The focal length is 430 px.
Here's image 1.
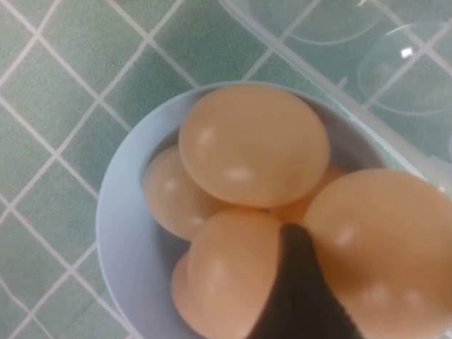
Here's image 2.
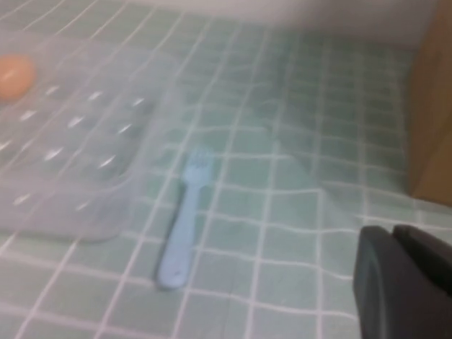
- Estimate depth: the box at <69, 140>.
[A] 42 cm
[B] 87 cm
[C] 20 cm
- [A] 42 cm
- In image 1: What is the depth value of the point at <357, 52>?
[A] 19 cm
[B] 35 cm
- [A] 19 cm
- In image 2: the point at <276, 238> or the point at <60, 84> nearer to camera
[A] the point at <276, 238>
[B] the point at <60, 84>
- [A] the point at <276, 238>
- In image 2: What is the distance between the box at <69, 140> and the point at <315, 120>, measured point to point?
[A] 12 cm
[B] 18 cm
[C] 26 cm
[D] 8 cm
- [C] 26 cm
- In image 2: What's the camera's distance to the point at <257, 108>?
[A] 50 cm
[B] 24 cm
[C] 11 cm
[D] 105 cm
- [A] 50 cm
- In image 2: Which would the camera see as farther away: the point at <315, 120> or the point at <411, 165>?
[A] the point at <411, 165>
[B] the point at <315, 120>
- [B] the point at <315, 120>
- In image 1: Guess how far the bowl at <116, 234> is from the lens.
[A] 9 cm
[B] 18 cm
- [B] 18 cm
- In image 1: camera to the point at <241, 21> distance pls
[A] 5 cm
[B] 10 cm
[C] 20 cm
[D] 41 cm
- [C] 20 cm
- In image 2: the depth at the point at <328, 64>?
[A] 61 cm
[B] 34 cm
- [A] 61 cm
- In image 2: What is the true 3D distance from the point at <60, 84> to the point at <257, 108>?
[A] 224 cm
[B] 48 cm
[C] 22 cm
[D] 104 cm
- [C] 22 cm
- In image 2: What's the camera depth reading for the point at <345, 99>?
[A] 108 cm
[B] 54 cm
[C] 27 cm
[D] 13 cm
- [B] 54 cm
